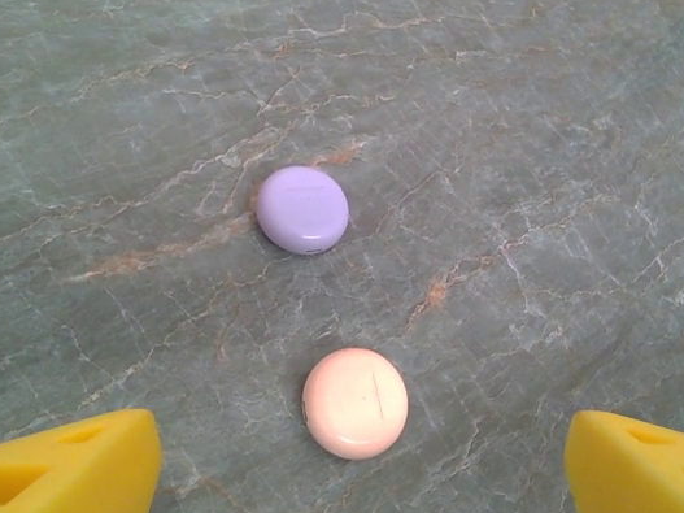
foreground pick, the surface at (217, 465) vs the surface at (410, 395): The surface at (217, 465)
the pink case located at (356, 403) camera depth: 9 in
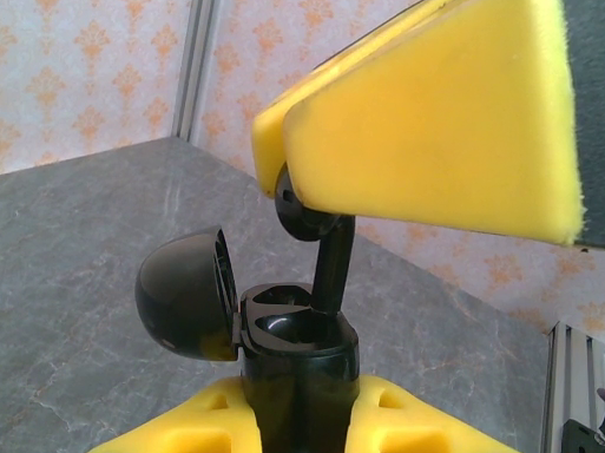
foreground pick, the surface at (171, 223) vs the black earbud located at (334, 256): The black earbud located at (334, 256)
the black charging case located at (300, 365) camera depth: 3 in
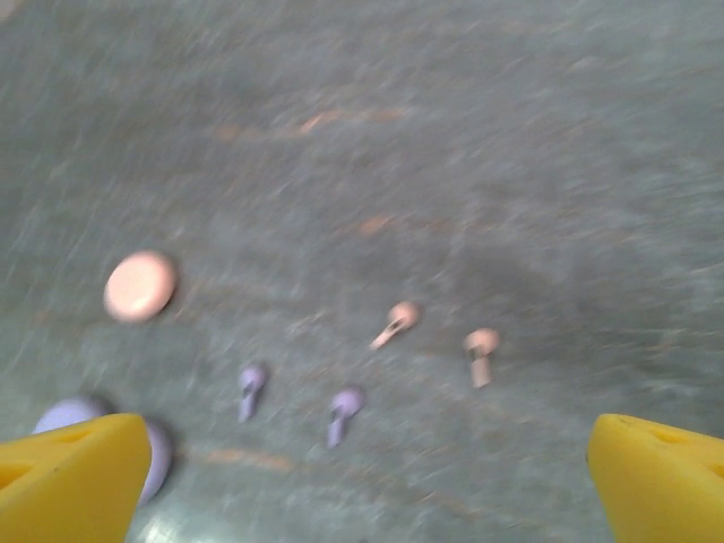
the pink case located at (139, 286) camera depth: 12 in
